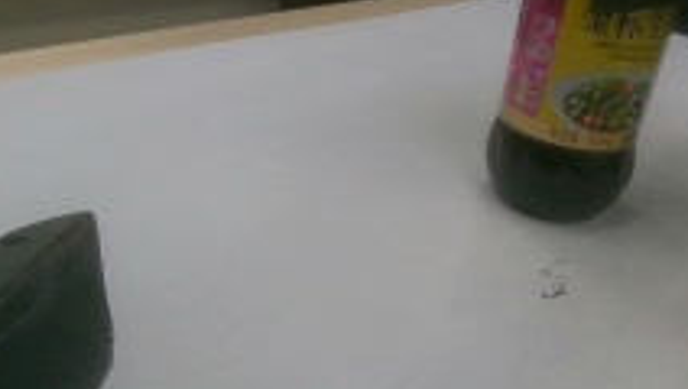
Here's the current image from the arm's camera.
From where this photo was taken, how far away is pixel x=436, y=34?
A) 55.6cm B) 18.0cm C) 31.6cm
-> A)
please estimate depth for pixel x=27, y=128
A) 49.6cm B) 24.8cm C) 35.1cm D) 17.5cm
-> C)
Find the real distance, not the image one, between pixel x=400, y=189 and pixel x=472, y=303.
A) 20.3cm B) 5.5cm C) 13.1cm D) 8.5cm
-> D)
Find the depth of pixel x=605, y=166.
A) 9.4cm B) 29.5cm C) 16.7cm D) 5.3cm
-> B)
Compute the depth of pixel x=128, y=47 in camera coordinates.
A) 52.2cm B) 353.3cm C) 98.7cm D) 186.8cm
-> A)
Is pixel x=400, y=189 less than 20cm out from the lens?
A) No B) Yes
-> A)
